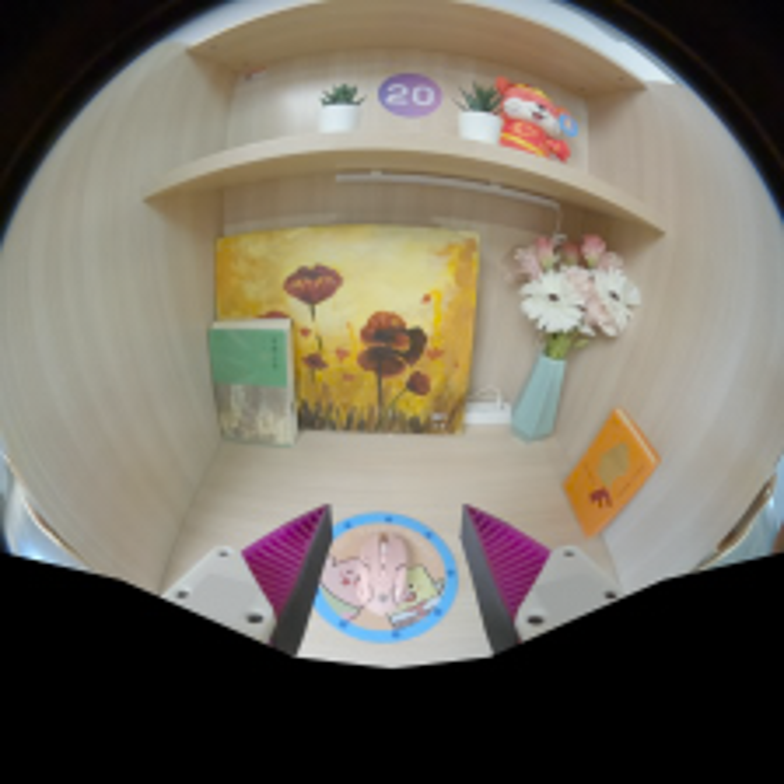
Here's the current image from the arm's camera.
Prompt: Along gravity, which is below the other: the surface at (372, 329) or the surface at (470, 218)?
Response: The surface at (372, 329).

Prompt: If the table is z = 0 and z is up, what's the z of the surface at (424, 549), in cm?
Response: 0.0 centimetres.

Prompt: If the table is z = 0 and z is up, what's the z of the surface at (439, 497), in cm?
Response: 0.0 centimetres.

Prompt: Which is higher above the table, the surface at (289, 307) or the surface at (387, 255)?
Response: The surface at (387, 255).

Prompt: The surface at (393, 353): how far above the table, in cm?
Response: 17.3 centimetres.

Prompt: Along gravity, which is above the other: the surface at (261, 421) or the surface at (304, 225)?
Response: The surface at (304, 225).

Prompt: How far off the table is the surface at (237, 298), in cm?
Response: 27.4 centimetres.

